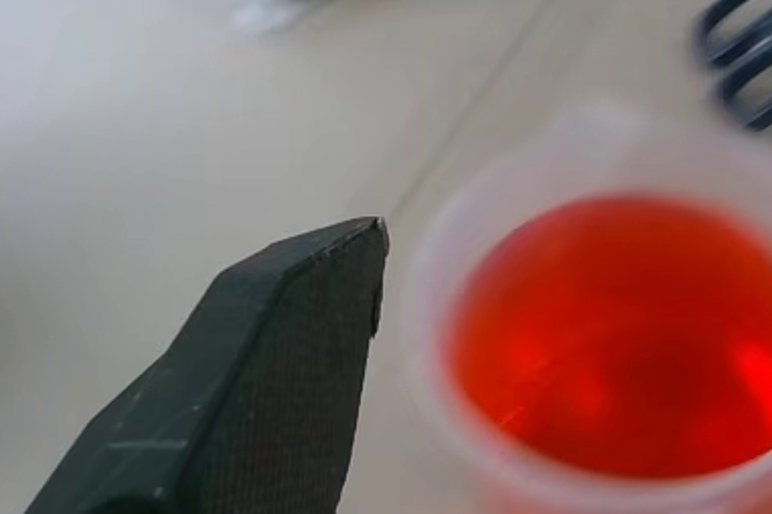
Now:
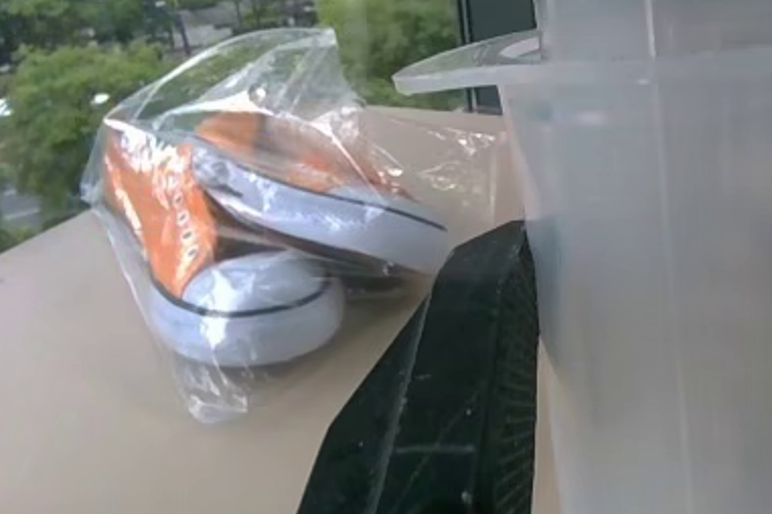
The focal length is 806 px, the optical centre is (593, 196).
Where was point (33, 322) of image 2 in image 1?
out of view
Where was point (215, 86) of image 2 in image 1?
out of view
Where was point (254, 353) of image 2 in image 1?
out of view
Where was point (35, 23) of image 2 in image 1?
out of view
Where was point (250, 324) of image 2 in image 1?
out of view
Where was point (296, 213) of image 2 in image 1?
out of view
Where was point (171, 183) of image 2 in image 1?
out of view
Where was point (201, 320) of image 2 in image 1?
out of view
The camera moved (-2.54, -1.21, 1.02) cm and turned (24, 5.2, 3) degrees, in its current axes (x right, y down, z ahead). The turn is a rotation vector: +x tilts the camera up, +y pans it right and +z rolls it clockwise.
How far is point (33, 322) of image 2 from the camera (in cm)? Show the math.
Same point in image 1: out of view, so can't triangulate
Depth by eye ≈ 43.9 cm
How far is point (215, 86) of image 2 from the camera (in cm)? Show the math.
Same point in image 1: out of view, so can't triangulate
Depth by eye ≈ 51.7 cm
